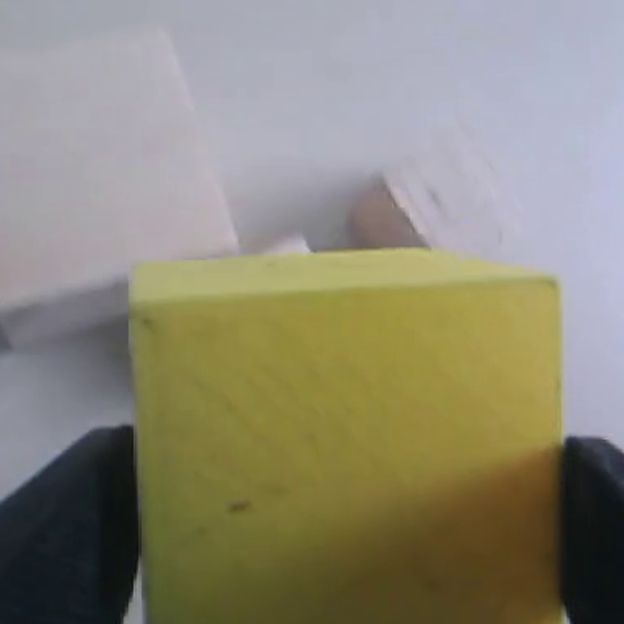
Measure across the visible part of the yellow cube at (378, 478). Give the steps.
True size: about 5.7 cm
Edge pixels: (140, 483), (556, 475)
Apparent size = sqrt((556 - 140)^2 + (483 - 475)^2) = 416 px
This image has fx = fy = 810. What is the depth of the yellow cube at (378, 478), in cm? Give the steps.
Depth = focal length * true size / apparent size = 810 * 5.7 / 416 = 11.1 cm
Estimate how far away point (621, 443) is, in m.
0.395
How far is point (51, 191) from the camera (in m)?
0.260
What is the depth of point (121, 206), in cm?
26.5
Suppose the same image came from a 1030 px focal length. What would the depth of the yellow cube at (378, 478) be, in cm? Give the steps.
Depth = focal length * true size / apparent size = 1030 * 5.7 / 416 = 14.1 cm
